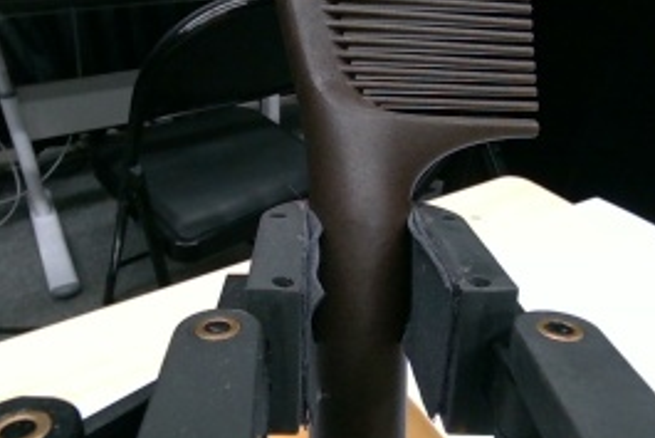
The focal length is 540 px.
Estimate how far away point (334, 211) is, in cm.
10.3
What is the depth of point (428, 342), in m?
0.091
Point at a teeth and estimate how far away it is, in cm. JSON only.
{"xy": [428, 11], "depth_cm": 10.7}
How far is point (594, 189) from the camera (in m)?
1.291
